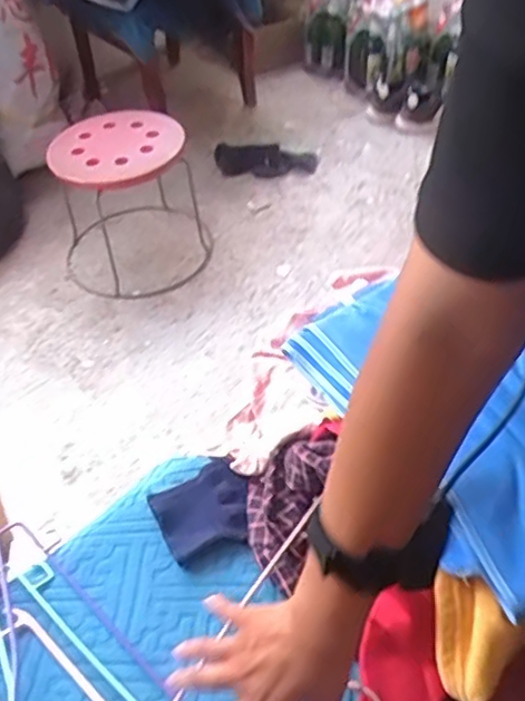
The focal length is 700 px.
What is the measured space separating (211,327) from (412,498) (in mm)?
1216

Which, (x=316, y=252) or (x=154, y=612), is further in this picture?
(x=316, y=252)

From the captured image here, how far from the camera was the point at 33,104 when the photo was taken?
189.0 cm

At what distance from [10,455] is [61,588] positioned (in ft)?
2.359

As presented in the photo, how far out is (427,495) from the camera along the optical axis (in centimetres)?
40.7

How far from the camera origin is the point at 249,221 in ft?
6.155

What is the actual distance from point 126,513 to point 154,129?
3.644 feet

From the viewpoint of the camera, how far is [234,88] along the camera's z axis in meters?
2.303

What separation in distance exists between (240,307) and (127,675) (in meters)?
1.085

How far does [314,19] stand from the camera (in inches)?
87.99

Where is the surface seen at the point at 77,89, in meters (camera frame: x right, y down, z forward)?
(-0.565, -0.795, 2.136)

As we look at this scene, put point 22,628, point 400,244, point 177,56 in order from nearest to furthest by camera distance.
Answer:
point 22,628, point 400,244, point 177,56

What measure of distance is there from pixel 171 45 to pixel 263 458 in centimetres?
212.1

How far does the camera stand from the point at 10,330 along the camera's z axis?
5.319 ft

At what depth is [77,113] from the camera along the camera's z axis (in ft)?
7.129

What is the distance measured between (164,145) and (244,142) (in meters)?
0.545

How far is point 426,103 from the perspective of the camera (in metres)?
2.082

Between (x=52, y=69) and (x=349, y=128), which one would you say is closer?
(x=52, y=69)

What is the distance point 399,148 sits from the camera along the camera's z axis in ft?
6.732

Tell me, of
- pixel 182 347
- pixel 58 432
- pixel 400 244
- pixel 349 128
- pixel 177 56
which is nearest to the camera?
pixel 58 432

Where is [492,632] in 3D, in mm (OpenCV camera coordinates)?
(191, 235, 583)

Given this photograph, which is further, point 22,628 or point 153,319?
point 153,319

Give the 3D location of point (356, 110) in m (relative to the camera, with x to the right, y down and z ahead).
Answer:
(0.287, -0.736, 2.182)
